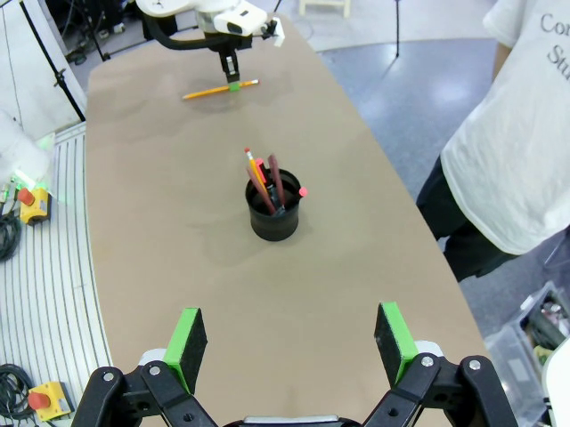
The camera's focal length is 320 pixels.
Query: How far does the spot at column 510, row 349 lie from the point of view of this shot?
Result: 117.9 centimetres
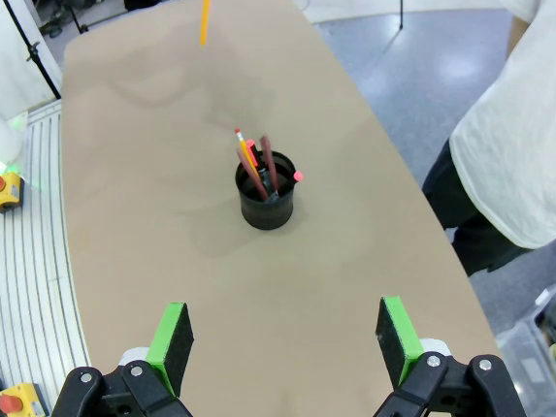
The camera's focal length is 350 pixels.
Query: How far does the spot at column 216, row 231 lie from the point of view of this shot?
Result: 54.1 centimetres
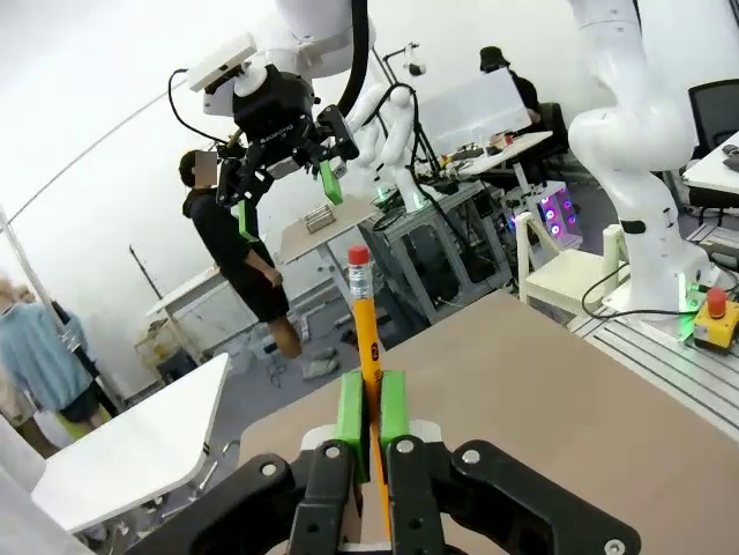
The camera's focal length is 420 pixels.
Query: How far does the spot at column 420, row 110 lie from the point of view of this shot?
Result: 254.4 centimetres
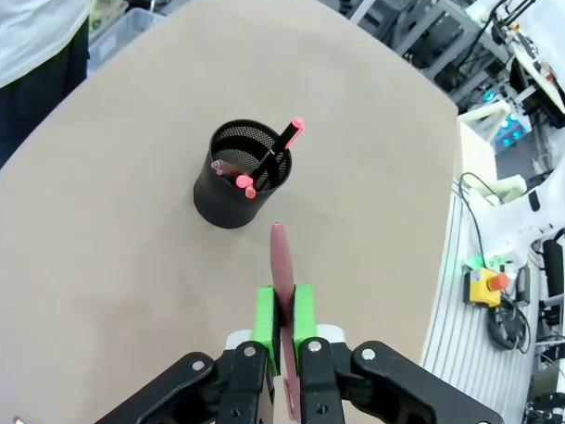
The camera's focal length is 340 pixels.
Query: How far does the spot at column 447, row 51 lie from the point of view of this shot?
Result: 190.5 centimetres
